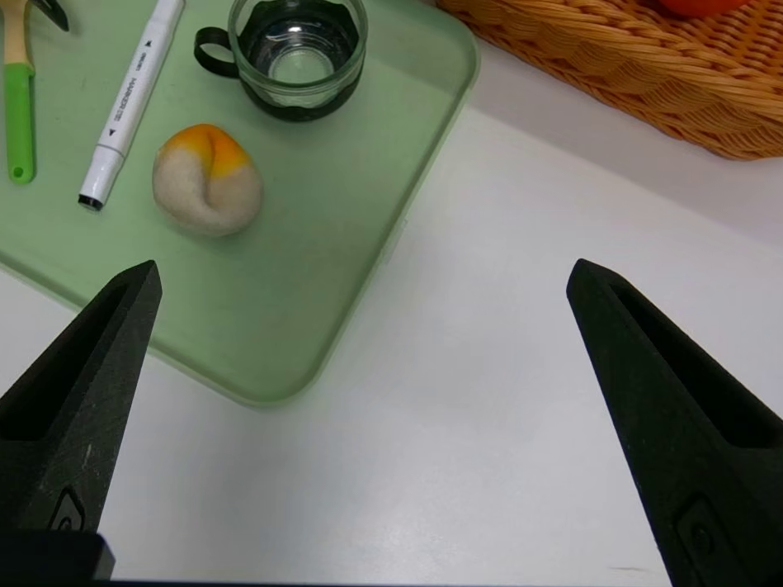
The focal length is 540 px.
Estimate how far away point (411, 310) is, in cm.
31.5
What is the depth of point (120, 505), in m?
0.297
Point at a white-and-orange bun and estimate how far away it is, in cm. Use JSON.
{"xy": [207, 178], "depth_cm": 28.9}
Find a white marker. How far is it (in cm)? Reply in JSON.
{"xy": [115, 139], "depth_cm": 31.8}
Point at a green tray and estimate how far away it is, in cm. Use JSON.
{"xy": [262, 286], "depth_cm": 31.7}
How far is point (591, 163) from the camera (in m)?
0.330
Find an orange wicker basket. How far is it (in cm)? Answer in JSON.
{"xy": [724, 77], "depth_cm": 24.1}
